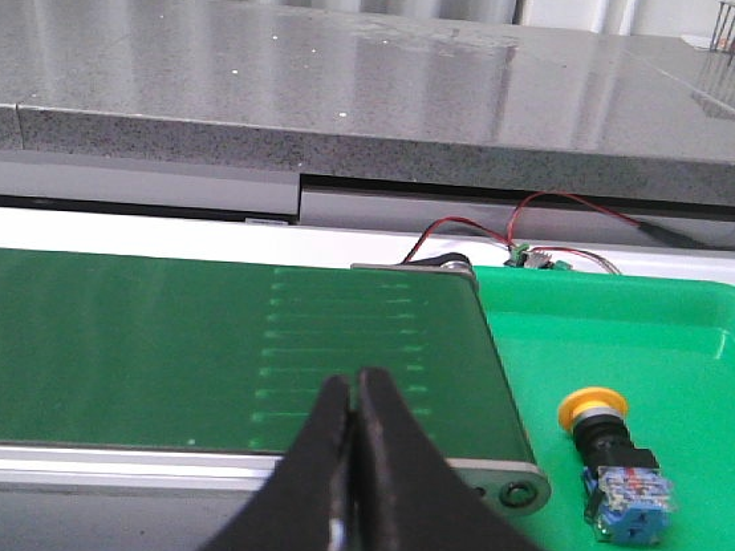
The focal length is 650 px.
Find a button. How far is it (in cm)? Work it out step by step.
Location: (613, 464)
Endpoints: (597, 387), (639, 545)
Size in pixels = √((639 − 597)² + (545 − 387)²) = 163 px
Physical size ≈ 8.1 cm
Distance = focal length × physical size ÷ size in pixels = 650 × 8.1 ÷ 163 = 32.3 cm
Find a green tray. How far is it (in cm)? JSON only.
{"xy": [673, 341], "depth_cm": 47.8}
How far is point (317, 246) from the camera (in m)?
0.563
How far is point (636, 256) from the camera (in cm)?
59.1
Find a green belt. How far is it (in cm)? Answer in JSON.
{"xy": [197, 341], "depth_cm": 32.8}
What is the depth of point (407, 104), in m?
0.634
